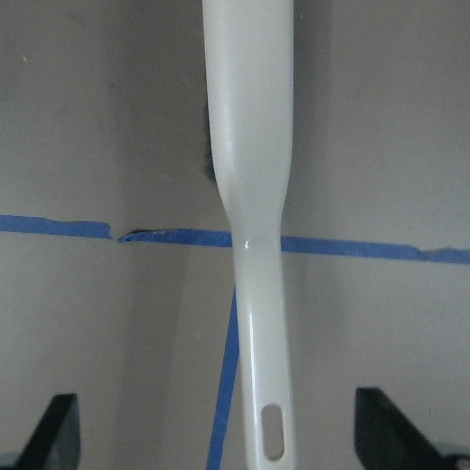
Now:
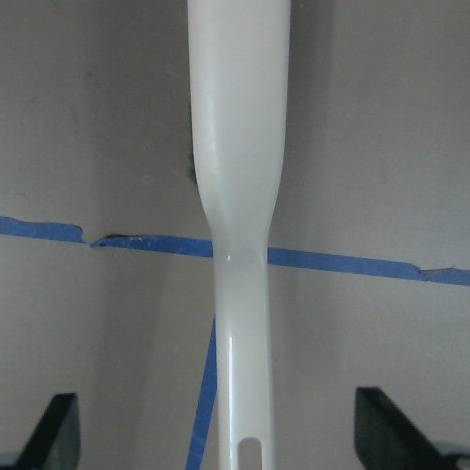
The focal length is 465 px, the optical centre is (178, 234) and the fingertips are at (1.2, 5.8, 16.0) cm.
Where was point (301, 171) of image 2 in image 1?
[306, 165]
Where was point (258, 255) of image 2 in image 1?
[274, 241]
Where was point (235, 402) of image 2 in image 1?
[257, 372]
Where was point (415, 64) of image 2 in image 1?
[407, 63]
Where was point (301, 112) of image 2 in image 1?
[305, 111]
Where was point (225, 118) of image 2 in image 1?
[240, 121]
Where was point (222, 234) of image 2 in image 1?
[242, 224]
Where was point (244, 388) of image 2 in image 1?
[268, 359]
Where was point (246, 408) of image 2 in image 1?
[270, 377]
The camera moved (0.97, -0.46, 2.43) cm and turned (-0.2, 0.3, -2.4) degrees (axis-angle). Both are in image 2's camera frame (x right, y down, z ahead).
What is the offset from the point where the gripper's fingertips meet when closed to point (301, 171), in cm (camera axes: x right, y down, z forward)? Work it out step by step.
Match in image 1: (306, 165)
Lens distortion: small
Corrected for the turn = (306, 165) rotated by (0.2, -0.3, 2.4) degrees = (306, 169)
Parallax in x = 306 - 301 = 5 px, too small to triangulate
Estimated depth: about 24.4 cm
Right of the camera = (x - centre x) * depth / focal length = (301 - 178) * 24.4 / 465 = 6.5 cm
Down from the camera = (y - centre y) * depth / focal length = (171 - 234) * 24.4 / 465 = -3.3 cm
From the fingertips = (right, down, depth) - fingertips = (6.5, -3.3, 24.4) - (1.2, 5.8, 16.0) = (5.3, -9.1, 8.4) cm
Is that point where the fingertips would close? no
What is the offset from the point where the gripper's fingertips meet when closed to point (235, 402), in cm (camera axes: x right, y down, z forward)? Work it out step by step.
Match in image 1: (257, 372)
Lens distortion: small
Corrected for the turn = (257, 372) rotated by (0.2, -0.3, 2.4) degrees = (249, 373)
Parallax in y = 373 - 402 = -29 px
Pixels from centre = 373 - 234 = 139 px
Depth = (focal length * move down - pixels from centre * move ahead) / parallax = (465 * (-0.46) - 139 * 2.43) / (-29) = (-213.9 - 337.77) / (-29) = -551.67 / (-29) = 19.0 cm
Right of the camera = (x - centre x) * depth / focal length = (235 - 178) * 19.0 / 465 = 2.3 cm
Down from the camera = (y - centre y) * depth / focal length = (402 - 234) * 19.0 / 465 = 6.9 cm
From the fingertips = (right, down, depth) - fingertips = (2.3, 6.9, 19.0) - (1.2, 5.8, 16.0) = (1.1, 1.1, 3.0) cm
Is that point where the fingertips would close? no
